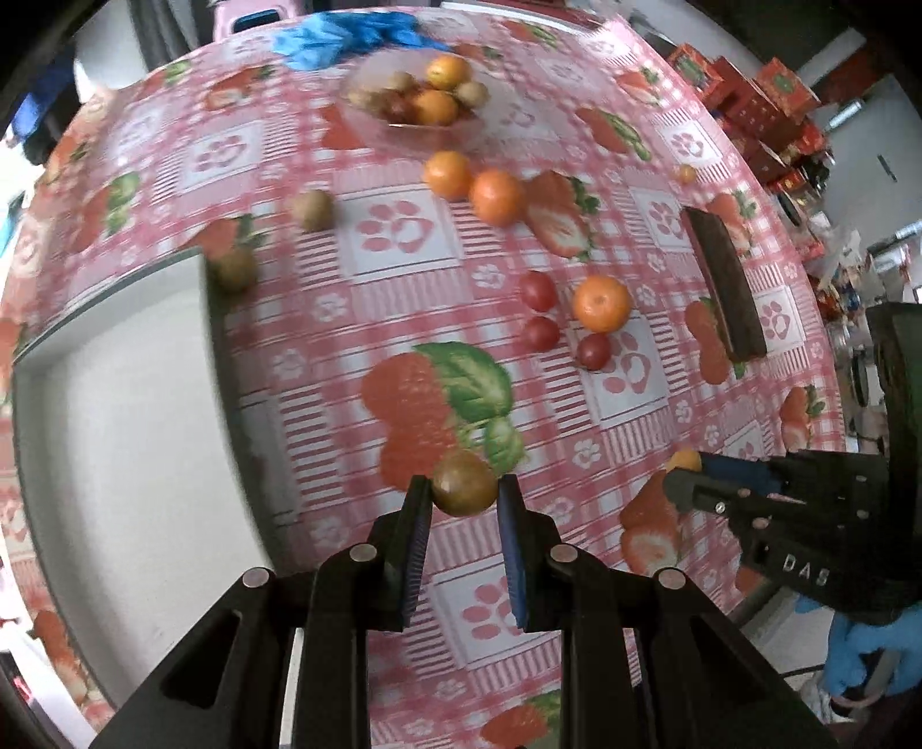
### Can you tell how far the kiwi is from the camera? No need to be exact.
165 mm

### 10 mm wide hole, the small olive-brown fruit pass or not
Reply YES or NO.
NO

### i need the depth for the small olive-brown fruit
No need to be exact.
117 mm

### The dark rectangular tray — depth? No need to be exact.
274 mm

